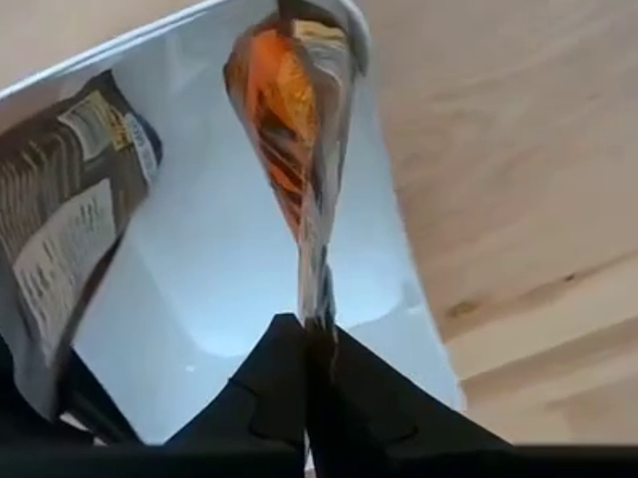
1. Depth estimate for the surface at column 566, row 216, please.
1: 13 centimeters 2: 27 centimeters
2
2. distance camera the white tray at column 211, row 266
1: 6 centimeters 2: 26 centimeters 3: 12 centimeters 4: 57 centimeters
2
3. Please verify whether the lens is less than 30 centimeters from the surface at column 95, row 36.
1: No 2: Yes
2
